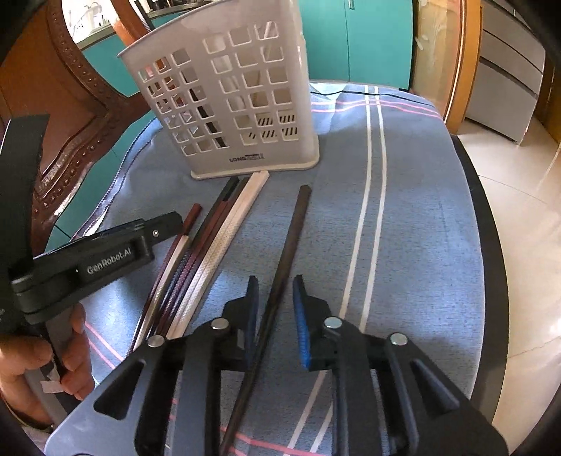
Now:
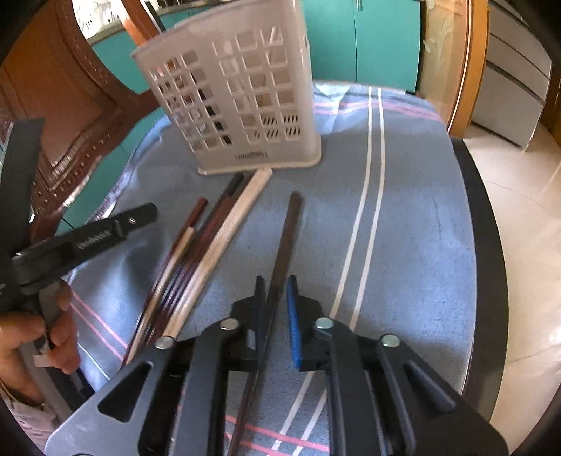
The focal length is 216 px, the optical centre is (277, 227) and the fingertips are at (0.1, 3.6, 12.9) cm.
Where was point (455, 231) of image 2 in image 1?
[462, 232]
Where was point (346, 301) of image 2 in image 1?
[353, 301]
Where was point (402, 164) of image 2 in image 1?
[404, 164]
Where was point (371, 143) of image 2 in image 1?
[371, 143]
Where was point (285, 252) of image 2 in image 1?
[287, 256]
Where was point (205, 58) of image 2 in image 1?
[197, 56]
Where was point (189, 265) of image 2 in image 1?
[187, 271]
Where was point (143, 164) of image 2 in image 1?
[135, 169]
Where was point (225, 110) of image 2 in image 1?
[218, 111]
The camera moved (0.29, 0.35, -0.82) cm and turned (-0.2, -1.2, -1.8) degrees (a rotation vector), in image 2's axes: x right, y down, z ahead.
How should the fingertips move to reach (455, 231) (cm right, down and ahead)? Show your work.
In image 1: (462, 232)
Lens distortion: too large to triangulate
Depth ≈ 12.0 cm
Right of the camera ≈ 13.3 cm
Down from the camera ≈ 0.3 cm
Offset = (right, down, depth) − fingertips = (13.3, 0.3, 12.0) − (0.1, 3.6, 12.9) = (13.2, -3.3, -0.9) cm
Is that point where the fingertips would close? no
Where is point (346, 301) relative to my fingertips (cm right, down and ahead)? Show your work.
In image 1: (353, 301)
Lens distortion: too large to triangulate
Depth ≈ 12.5 cm
Right of the camera ≈ 4.3 cm
Down from the camera ≈ 4.6 cm
Offset = (right, down, depth) − fingertips = (4.3, 4.6, 12.5) − (0.1, 3.6, 12.9) = (4.2, 1.0, -0.4) cm
Is that point where the fingertips would close? maybe
